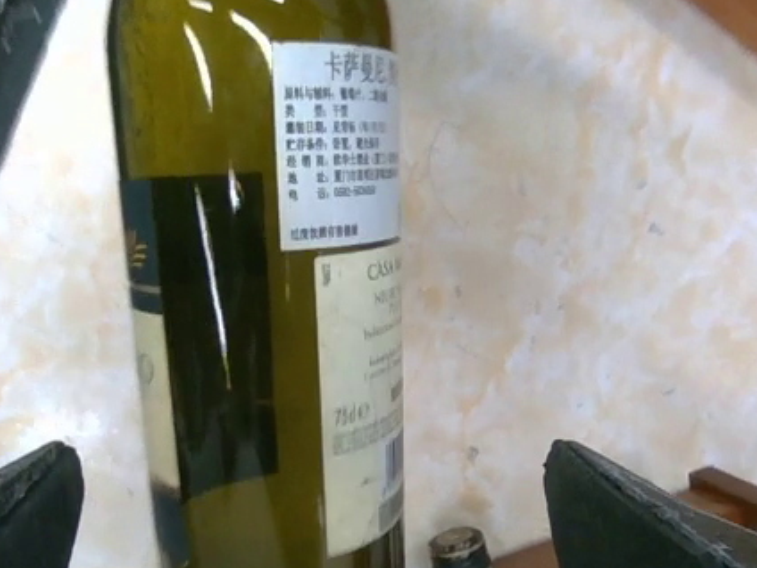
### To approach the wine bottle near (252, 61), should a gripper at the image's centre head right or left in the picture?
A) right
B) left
B)

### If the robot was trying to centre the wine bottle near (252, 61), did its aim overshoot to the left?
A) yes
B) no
B)

